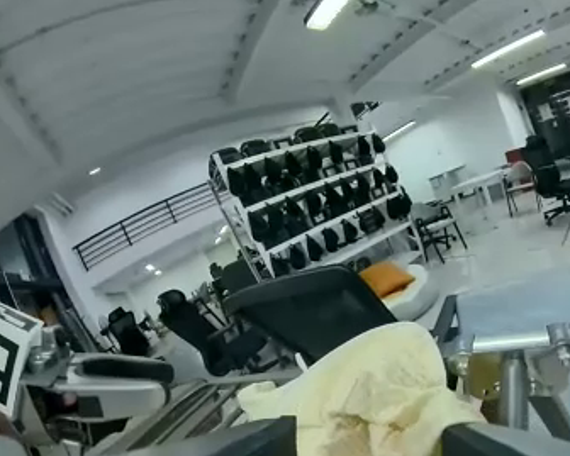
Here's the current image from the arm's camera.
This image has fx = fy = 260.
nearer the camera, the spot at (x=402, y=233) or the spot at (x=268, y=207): the spot at (x=268, y=207)
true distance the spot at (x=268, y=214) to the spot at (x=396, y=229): 1.58 m
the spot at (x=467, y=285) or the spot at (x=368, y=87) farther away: the spot at (x=368, y=87)
